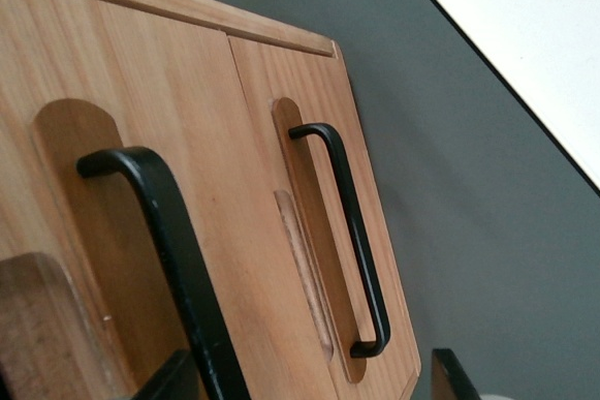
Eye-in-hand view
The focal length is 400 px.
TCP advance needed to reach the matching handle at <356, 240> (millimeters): 119
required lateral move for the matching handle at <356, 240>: right
